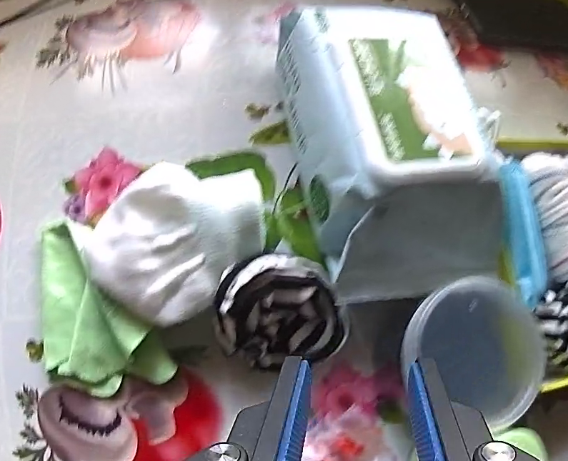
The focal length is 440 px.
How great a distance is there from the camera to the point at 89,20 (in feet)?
0.910

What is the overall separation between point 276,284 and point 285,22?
159 millimetres

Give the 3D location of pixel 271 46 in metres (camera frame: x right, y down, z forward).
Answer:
(-0.012, -0.127, 0.286)

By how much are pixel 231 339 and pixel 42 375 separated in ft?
0.361

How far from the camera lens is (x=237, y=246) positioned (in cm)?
20.0

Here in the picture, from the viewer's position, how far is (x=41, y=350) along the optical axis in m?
0.204

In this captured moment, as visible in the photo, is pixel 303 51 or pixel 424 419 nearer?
pixel 424 419

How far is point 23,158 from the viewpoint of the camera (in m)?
0.236

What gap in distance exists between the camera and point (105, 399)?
20.0 centimetres

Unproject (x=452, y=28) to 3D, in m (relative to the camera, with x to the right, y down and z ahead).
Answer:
(0.136, -0.175, 0.324)

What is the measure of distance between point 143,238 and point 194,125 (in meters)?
0.091

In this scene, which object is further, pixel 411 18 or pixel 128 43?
pixel 128 43

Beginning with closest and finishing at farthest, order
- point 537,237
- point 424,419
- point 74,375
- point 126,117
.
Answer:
point 424,419, point 74,375, point 537,237, point 126,117

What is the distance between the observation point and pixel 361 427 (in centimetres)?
21.0

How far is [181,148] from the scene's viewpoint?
25.1 centimetres

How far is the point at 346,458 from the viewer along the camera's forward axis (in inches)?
7.31

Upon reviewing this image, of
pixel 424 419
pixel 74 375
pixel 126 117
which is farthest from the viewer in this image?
pixel 126 117

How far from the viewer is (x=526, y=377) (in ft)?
0.569

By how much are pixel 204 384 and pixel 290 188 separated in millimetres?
118

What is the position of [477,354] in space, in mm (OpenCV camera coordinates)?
(85, 55, 176)

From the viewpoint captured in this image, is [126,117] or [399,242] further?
[126,117]

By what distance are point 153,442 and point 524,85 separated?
1.213 feet

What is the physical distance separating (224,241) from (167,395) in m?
0.084
